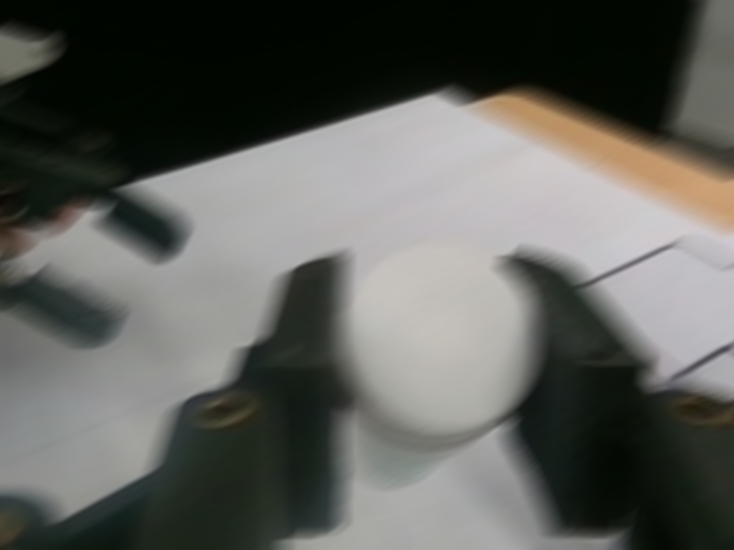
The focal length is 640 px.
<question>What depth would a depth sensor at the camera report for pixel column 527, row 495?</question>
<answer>About 266 mm.</answer>
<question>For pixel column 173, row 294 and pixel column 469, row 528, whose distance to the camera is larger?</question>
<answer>Pixel column 173, row 294.</answer>
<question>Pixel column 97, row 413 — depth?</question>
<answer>About 319 mm.</answer>
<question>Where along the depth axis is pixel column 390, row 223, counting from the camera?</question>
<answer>About 444 mm.</answer>
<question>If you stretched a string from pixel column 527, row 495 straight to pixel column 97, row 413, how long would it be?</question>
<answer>About 211 mm.</answer>
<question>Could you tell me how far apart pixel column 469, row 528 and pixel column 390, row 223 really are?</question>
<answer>About 233 mm.</answer>
